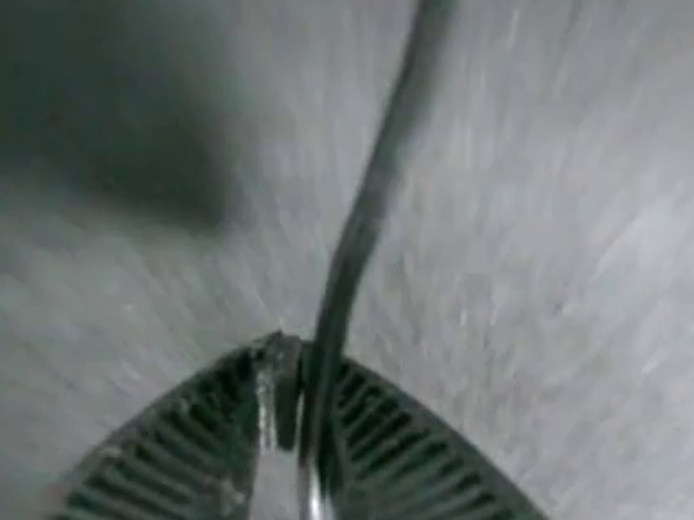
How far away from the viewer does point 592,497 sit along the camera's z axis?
0.187 metres

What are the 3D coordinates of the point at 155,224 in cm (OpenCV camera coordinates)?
(-4.3, -0.8, 16.5)

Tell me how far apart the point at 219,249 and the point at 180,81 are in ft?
0.124

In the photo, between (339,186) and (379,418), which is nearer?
(379,418)

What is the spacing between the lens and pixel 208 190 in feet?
0.532

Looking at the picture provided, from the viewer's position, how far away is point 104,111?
156mm

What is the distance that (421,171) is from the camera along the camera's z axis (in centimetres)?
15.9

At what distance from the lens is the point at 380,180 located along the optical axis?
160 millimetres

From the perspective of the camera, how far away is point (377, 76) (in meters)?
0.153

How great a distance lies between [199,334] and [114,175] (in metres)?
0.042

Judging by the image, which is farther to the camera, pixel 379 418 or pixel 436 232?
pixel 436 232

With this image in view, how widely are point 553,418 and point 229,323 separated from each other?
8.0 cm

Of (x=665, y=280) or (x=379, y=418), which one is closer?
(x=379, y=418)

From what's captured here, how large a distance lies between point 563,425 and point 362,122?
8.7cm

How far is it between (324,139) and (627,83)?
2.44 inches

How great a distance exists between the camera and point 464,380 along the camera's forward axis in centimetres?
17.8

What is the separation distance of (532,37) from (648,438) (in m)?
0.098

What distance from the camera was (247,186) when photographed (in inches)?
6.36

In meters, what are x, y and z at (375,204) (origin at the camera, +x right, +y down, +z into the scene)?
(0.006, -0.012, 0.162)

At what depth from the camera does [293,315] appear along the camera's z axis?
6.78 inches

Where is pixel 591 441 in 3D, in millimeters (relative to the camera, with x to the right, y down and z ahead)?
(58, 43, 182)
